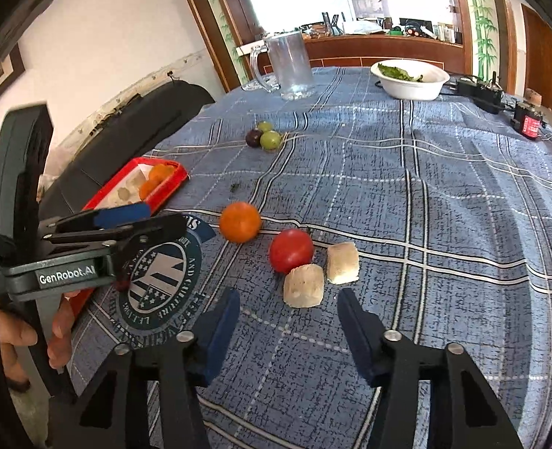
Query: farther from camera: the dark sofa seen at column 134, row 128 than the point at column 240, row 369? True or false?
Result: True.
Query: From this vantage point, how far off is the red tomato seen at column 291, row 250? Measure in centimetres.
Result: About 15 cm from the camera.
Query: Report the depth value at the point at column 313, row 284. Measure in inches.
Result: Approximately 5 in.
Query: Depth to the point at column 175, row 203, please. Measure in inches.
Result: Looks like 11 in.
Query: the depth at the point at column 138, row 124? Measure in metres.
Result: It's about 0.96 m away.
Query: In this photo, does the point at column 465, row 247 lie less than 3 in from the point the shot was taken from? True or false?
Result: False.
